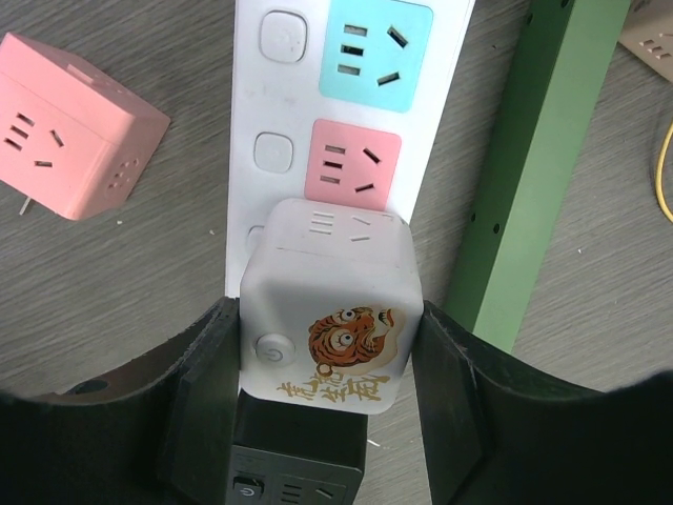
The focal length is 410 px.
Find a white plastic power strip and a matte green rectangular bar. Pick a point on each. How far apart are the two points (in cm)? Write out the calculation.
White plastic power strip: pixel (284, 106), depth ≈ 14.2 cm
Matte green rectangular bar: pixel (526, 178), depth ≈ 20.9 cm
Difference in the image plane ≈ 11.5 cm
Depth difference = 20.9 - 14.2 = 6.7 cm
Total distance = √(difference in the image plane² + depth difference²) = √(11.5² + 6.7²) = 13.3 cm
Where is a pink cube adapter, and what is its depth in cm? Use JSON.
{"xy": [74, 126], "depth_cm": 17.9}
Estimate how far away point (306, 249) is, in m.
0.13
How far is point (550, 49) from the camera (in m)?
0.20
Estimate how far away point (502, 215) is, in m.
0.22
